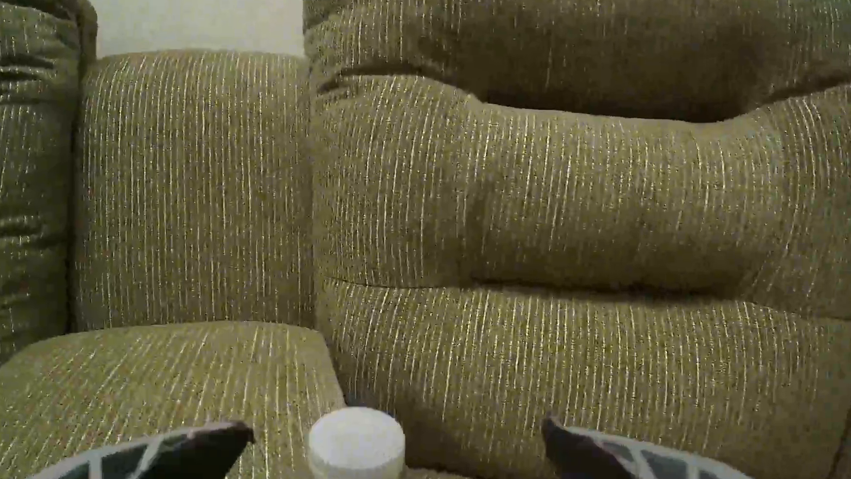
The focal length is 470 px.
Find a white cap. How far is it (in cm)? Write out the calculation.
Position in the image: (356, 445)
Edge pixels: (307, 451), (404, 451)
Apparent size = 404 - 307 = 97 px
Physical size ≈ 2.6 cm
Depth = focal length · physical size / apparent size = 470 · 2.6 / 97 = 12.6 cm
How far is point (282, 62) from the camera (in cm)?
61.6
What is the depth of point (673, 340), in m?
0.452
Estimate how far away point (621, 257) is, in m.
0.461
